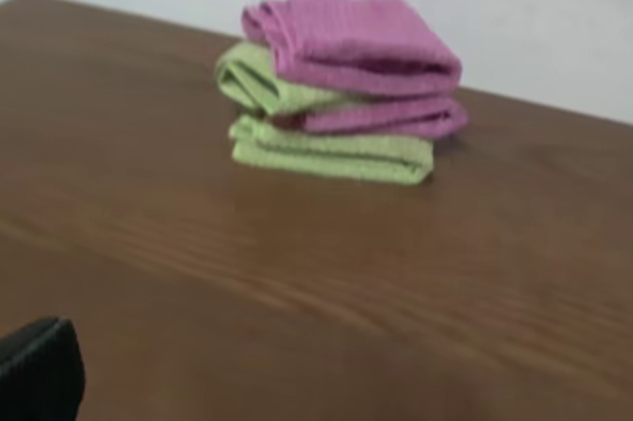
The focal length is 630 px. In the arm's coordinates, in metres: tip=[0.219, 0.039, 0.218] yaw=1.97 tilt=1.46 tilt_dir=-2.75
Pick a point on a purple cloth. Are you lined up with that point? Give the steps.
Purple cloth: at (354, 45)
Going straight down, the gripper lands: below the image
Offset right in the image ≈ 0.008 m
Offset up in the image ≈ 0.362 m
Image right, in the arm's axes = (cos(yaw), sin(yaw)) = (cos(1.97), sin(1.97)) = (-0.389, 0.921)
Image up, in the arm's axes = (-sin(yaw), cos(yaw)) = (-0.921, -0.389)
Move = offset right * image right + offset up * image up = 0.008 * (-0.389, 0.921) + 0.362 * (-0.921, -0.389) = (-0.337, -0.133) m
Goal = tip + move = (0.219, 0.039) + (-0.337, -0.133) = (-0.118, -0.094) m
Distance to move = sqrt((-0.337)^2 + (-0.133)^2) = 0.362 m
Lined up (within 0.02 m)? 0.362 >= 0.02, so no
